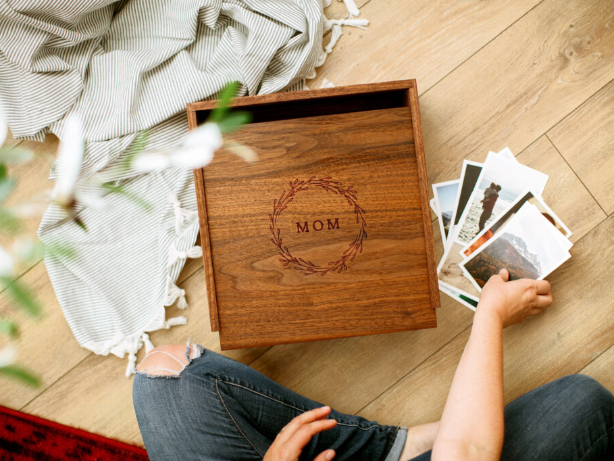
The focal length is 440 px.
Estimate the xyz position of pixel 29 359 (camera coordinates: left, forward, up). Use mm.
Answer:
(675, 1054, -314)

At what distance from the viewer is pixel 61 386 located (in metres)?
1.05

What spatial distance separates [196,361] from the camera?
0.93 metres

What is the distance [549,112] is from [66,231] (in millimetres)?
1165

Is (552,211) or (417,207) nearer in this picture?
(417,207)

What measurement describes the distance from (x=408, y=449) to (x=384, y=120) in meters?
0.69

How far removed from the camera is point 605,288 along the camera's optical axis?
102cm

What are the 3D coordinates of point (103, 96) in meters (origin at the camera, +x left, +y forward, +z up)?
(0.46, 0.97, 0.30)

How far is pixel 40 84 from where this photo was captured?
3.11 feet

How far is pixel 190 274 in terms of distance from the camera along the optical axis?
1053mm

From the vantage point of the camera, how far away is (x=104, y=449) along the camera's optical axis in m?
1.05

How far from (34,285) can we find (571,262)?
128cm

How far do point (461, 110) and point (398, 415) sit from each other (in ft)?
2.43

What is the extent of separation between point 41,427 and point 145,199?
2.02 feet

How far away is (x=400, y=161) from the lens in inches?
33.5

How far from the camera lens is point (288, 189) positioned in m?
0.84

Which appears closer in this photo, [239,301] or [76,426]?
[239,301]

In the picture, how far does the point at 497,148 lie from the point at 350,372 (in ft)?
2.10

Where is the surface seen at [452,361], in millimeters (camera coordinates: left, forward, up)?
(-347, 1038, -311)

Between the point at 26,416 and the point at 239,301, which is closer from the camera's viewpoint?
the point at 239,301

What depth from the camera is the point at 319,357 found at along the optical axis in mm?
1049
